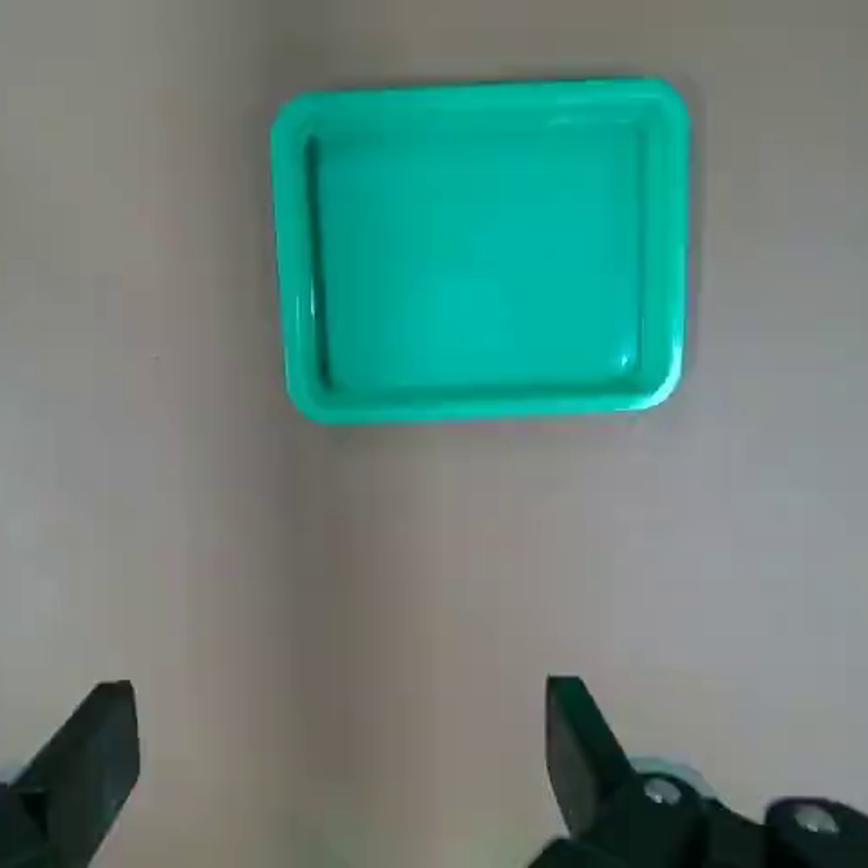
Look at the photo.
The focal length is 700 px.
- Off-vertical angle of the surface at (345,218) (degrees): 90 deg
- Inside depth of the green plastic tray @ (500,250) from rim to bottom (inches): 1.0 inches
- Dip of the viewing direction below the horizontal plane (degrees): 79 deg
